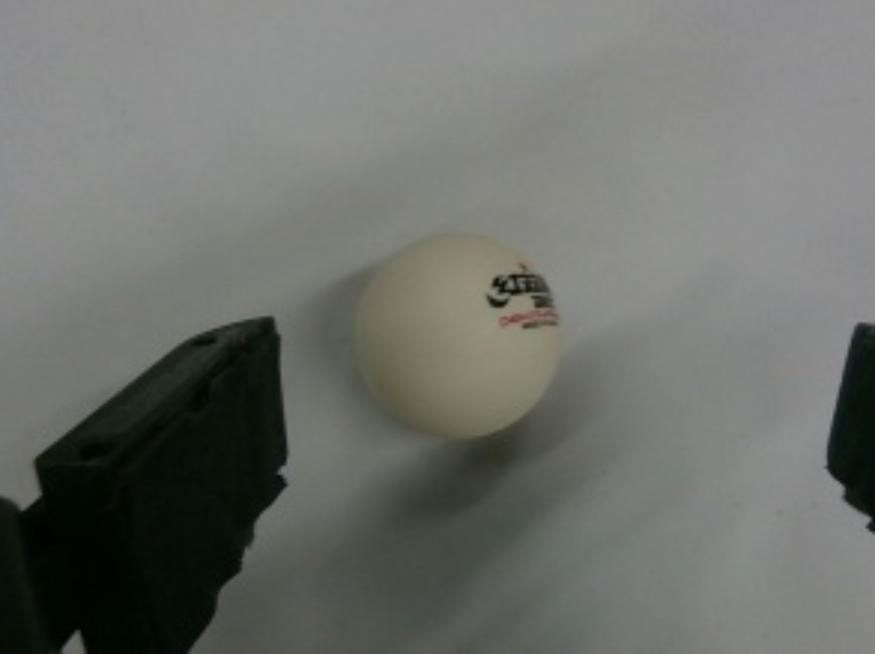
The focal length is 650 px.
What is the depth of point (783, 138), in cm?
17.6
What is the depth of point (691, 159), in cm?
17.1
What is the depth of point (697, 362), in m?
0.154
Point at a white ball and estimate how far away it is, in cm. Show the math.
Pixel: (458, 341)
Edges: (356, 337), (559, 337)
Apparent span = 559 − 356 = 203 px
Physical span ≈ 3.7 cm
Depth = focal length × physical span ÷ apparent span = 650 × 3.7 ÷ 203 = 11.8 cm
